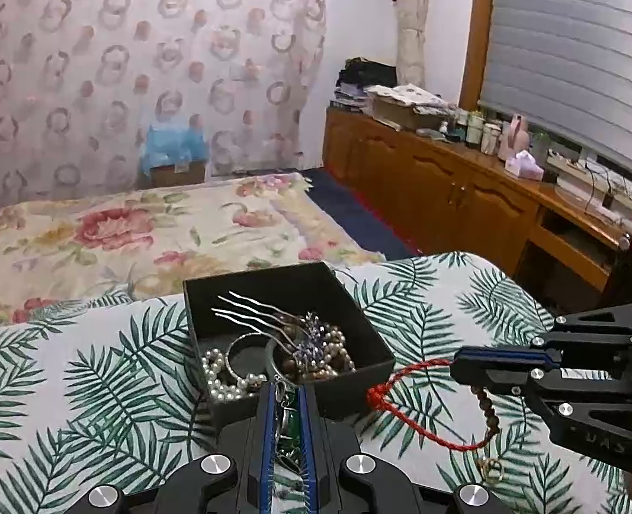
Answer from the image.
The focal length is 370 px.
Which is farther out, the surface at <304, 181> or the surface at <349, 162>?
the surface at <349, 162>

Work out whether the surface at <183, 364> or the surface at <241, 186> is the more distant one.
the surface at <241, 186>

Which is nearer to us in this shot, the surface at <458, 35> or the surface at <458, 400>?
the surface at <458, 400>

How far from the camera would you say the surface at <533, 251> is? Roughly is fine.
1.3m

Tell me how far it is between the surface at <241, 186> and the surface at <304, 181>. Roughly is fine.
0.3m

Distance between the surface at <183, 364> and the surface at <349, 162> please
Roughly is fine.
2.0m

